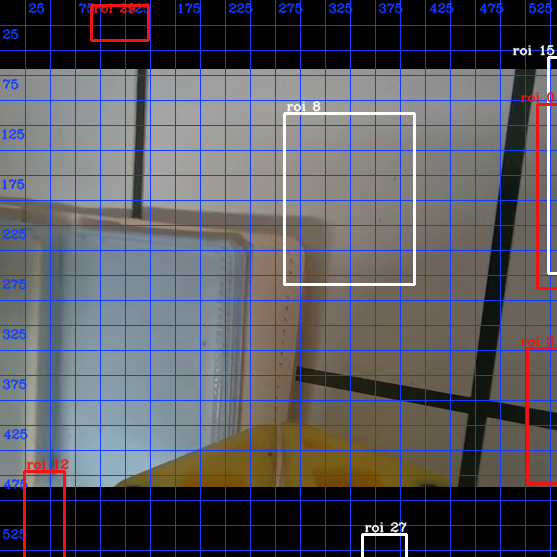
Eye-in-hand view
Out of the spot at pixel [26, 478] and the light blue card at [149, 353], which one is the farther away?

the spot at pixel [26, 478]

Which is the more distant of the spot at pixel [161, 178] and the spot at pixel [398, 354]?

the spot at pixel [161, 178]

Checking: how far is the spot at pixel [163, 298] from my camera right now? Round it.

0.11 metres

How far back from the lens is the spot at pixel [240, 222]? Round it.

0.11 metres

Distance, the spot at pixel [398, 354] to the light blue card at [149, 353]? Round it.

0.07 metres

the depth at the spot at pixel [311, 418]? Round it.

0.11 metres

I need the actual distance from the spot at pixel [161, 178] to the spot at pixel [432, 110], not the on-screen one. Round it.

0.07 metres

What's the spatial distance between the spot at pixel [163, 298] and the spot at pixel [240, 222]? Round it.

0.03 metres

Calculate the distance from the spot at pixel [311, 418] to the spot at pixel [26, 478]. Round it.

0.11 metres

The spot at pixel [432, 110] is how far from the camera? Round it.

0.09 metres

